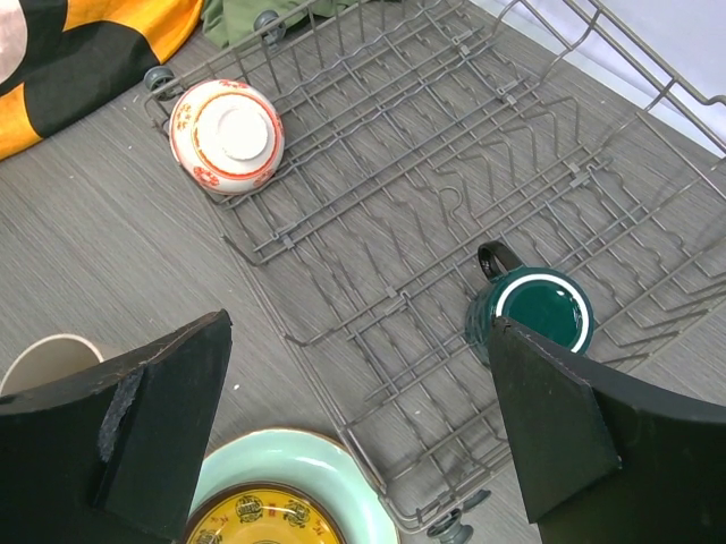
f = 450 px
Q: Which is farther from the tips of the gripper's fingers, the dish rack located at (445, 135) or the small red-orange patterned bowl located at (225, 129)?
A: The dish rack
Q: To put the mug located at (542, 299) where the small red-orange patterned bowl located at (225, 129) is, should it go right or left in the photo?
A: Left
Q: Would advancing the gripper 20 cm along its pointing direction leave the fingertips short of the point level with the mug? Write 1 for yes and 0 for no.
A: 0
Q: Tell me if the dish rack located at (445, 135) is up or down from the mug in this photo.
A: Up
